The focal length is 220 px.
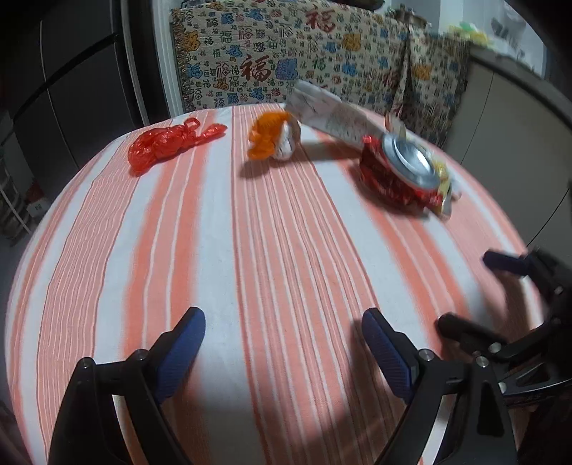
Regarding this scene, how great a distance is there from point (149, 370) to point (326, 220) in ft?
0.536

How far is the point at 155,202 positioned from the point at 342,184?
192 mm

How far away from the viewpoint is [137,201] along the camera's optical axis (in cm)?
19.4

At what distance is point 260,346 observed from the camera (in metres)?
0.120

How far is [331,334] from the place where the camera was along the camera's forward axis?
12.5 cm

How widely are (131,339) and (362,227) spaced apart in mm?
200

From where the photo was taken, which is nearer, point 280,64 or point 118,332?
point 118,332

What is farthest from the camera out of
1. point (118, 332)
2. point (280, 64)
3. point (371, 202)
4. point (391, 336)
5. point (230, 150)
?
point (280, 64)

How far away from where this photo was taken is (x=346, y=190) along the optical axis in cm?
20.7

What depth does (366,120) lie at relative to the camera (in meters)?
0.177

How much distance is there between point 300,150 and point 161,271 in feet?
0.672

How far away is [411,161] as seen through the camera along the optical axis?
16.0cm

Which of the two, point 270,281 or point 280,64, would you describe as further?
point 280,64

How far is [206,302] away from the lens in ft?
0.443

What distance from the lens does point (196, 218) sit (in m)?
0.179

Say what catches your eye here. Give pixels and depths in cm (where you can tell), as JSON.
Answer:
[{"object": "patterned cloth", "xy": [286, 61], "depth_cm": 60.5}, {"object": "counter", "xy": [518, 93]}, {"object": "dark fridge", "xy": [72, 89]}, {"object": "round striped table", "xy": [250, 250], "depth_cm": 16.1}, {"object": "red plastic bag", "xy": [168, 143], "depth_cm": 21.5}, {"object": "crushed red can", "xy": [400, 172], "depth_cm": 15.4}]

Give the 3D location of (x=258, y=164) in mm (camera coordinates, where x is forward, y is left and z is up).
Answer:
(230, 27, 90)

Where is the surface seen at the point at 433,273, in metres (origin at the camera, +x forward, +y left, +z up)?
(0.151, -0.125, -0.023)
